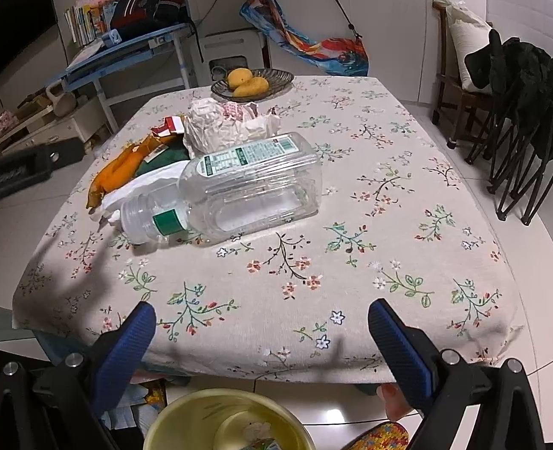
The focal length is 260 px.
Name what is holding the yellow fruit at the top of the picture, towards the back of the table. A dark bowl
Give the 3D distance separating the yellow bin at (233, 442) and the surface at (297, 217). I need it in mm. 484
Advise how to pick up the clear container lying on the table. Grip gently to avoid crushing it.
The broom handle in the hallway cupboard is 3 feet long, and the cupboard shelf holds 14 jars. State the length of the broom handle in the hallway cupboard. The broom handle is 3 feet long.
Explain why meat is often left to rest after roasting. Resting lets the juices settle back through the meat so it stays moist when cut.
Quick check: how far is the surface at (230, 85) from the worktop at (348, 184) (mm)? 325
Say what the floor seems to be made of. Glossy tiles
